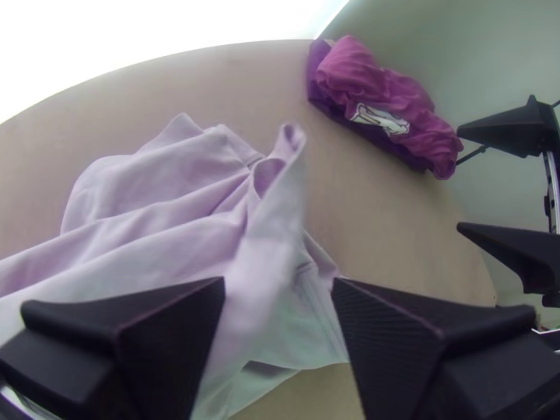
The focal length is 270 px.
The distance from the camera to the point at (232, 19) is 51 centimeters.
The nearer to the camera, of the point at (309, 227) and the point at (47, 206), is the point at (47, 206).
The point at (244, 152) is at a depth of 23 centimeters.
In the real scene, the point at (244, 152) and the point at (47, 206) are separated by 18 centimeters, point to point.
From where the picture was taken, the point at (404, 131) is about 37 centimeters away.
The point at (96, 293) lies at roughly 12 centimeters from the camera.
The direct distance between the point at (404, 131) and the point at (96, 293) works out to 42 centimeters.
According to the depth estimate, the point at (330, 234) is 30 centimeters from the camera.
